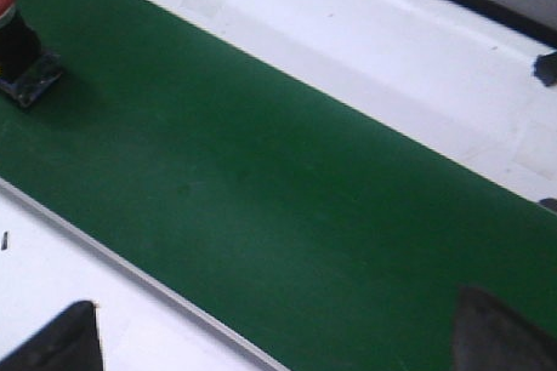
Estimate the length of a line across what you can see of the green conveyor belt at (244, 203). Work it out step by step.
Actual span ≈ 14.3 cm
Edge pixels: (194, 300), (307, 86)
Span in pixels = √((307 - 194)² + (300 - 86)²) = 242 px
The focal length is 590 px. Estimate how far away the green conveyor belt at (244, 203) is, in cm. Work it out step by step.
Depth = focal length × actual span / span in pixels = 590 × 14.3 / 242 = 34.9 cm
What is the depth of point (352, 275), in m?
0.31
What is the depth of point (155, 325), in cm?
36.7
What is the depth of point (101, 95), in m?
0.35
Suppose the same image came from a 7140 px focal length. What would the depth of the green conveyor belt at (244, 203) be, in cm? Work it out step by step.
Depth = focal length × actual span / span in pixels = 7140 × 14.3 / 242 = 421.9 cm
